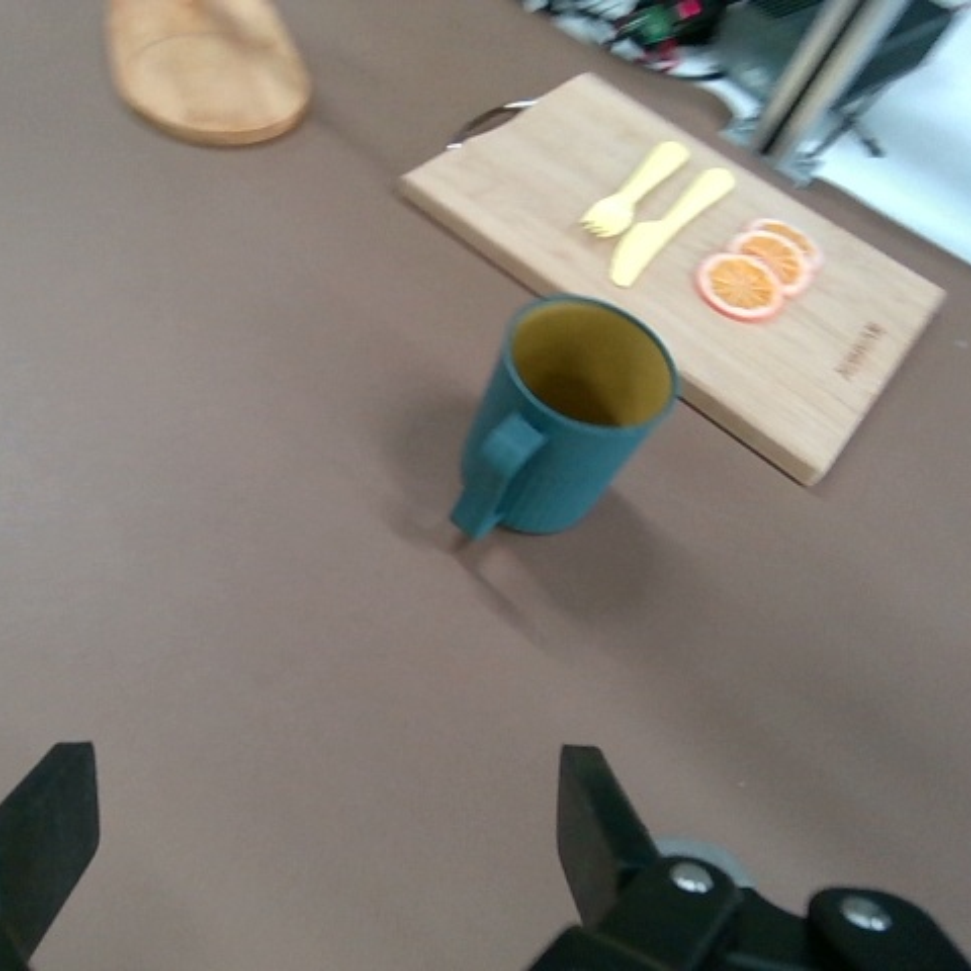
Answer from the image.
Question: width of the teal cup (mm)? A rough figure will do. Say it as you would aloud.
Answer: Seventy-one millimetres

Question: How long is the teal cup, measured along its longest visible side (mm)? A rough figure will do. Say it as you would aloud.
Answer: One hundred eighteen millimetres

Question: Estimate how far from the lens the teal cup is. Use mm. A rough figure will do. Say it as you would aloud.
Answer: Three hundred ninety-eight millimetres

